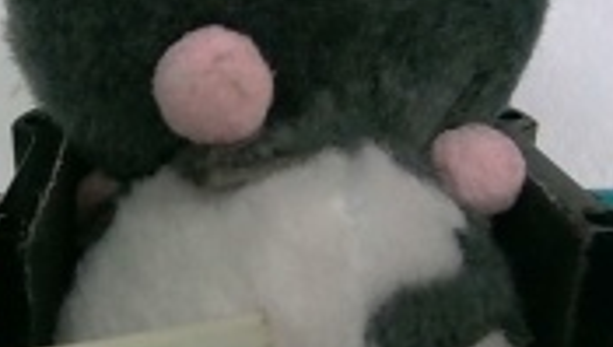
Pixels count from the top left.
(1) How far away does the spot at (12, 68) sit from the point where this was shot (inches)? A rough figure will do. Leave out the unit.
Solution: 8
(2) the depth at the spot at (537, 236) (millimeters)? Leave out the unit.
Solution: 87
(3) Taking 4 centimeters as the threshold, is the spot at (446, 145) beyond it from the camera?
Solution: yes
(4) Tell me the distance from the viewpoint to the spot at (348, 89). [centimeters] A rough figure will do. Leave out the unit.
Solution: 7
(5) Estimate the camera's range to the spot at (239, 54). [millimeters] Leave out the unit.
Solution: 67
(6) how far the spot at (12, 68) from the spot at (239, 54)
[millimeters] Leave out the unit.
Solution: 158
